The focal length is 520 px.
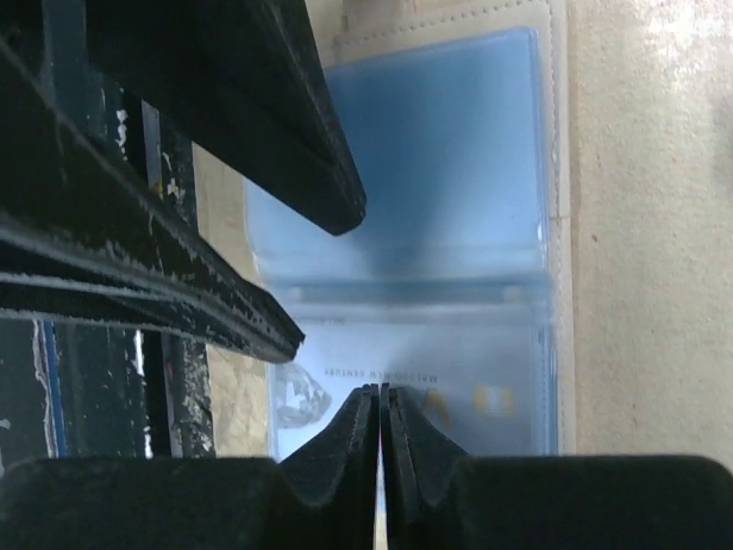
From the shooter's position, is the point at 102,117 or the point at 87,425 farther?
the point at 87,425

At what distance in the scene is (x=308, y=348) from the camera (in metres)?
0.17

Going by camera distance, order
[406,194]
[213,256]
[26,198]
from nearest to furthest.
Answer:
1. [26,198]
2. [213,256]
3. [406,194]

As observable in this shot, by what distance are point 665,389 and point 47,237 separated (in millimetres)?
135

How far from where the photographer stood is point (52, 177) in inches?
2.50

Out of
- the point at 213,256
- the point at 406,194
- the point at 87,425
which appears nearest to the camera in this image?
the point at 213,256

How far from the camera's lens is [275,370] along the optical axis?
0.18 m

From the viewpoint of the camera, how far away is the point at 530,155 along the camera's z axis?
130mm

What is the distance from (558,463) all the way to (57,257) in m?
0.07

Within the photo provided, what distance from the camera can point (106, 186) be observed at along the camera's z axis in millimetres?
71

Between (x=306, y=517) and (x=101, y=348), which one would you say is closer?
(x=306, y=517)

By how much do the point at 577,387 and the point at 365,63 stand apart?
107 millimetres

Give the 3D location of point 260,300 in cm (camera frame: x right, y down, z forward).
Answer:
(-2.2, 0.5, 10.7)

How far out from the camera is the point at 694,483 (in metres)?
0.03

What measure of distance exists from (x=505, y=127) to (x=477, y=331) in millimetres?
55

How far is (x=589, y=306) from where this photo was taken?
0.13m

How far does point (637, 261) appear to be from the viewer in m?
0.13

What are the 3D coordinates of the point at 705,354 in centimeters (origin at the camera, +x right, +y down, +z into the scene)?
(8.3, 1.9, 12.1)

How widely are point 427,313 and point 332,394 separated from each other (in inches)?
1.68

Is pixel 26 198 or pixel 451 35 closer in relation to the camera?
pixel 26 198

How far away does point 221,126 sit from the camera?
0.405 ft

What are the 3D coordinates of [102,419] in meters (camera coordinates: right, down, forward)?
(-0.120, 0.066, 0.237)

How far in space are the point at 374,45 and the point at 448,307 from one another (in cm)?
8.1
